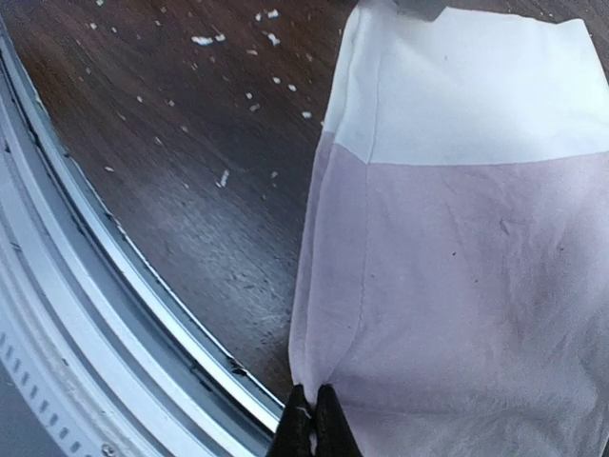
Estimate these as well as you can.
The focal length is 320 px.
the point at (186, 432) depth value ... 5.1 inches
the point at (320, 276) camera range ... 4.9 inches
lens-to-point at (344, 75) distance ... 5.0 inches
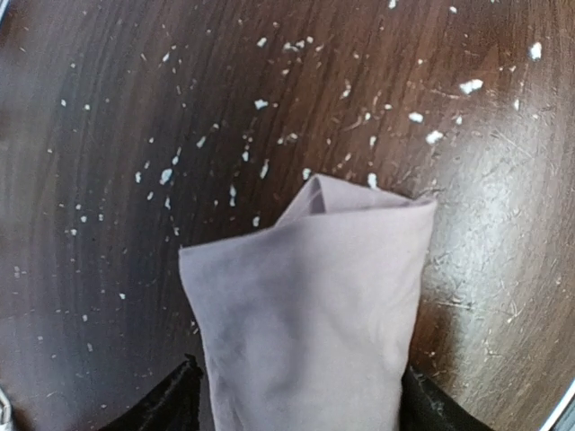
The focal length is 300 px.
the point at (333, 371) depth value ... 2.9 inches
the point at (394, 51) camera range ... 3.3 inches
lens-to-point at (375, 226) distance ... 3.0 inches
